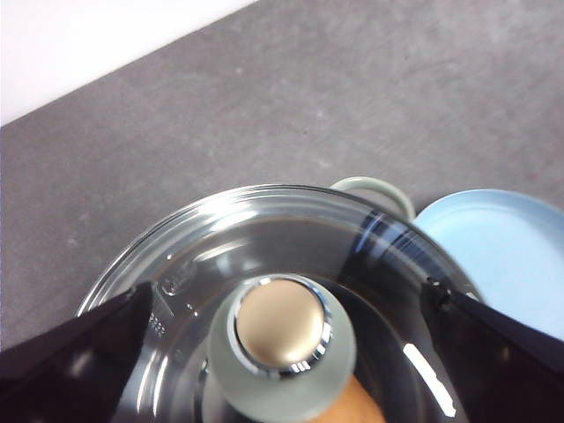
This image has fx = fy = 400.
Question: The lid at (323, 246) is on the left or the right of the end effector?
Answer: Right, I think.

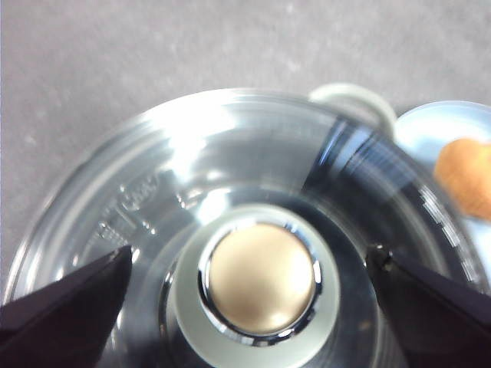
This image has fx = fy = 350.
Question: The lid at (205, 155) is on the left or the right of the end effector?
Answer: Left, I think.

